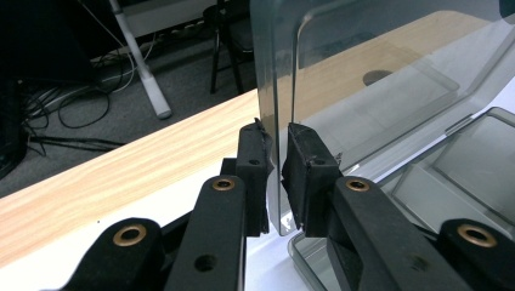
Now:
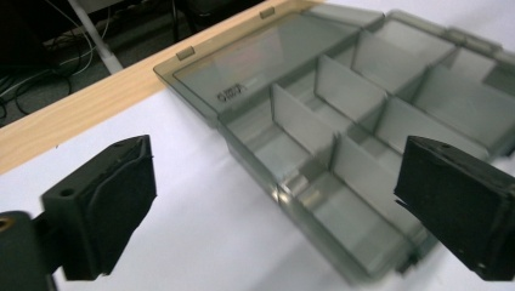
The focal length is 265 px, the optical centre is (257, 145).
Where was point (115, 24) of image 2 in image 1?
[158, 47]
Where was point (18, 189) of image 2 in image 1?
[51, 276]
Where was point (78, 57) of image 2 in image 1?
[120, 75]
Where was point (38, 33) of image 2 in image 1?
[88, 51]
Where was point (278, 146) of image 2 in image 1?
hidden
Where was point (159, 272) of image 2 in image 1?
out of view
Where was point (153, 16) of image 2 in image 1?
[194, 41]
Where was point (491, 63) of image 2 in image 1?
out of view
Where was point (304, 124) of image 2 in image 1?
hidden
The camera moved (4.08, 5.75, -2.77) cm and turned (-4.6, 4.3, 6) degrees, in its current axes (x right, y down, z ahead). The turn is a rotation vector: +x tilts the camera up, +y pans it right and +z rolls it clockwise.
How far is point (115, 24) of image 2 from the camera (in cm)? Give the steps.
In image 1: (158, 47)
Lens distortion: small
With the camera's turn undone = (158, 47) rotated by (4.6, -4.3, -6) degrees = (119, 31)
Disparity in y = 31 − 24 = 7 px, too small to triangulate
Depth by eye ≈ 165.9 cm
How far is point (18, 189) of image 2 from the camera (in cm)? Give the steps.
In image 1: (51, 276)
Lens distortion: small
With the camera's turn undone = (51, 276) rotated by (4.6, -4.3, -6) degrees = (41, 279)
Disparity in y = 279 − 189 = 90 px
Pixels from centre = 279 − 145 = 134 px
Depth = (focal length × move down − pixels from centre × move ahead) / disparity = (265 × 5.75 − 134 × (-2.77)) / 90 = (1523.75 − (-371.18)) / 90 = 1894.93 / 90 = 21.1 cm
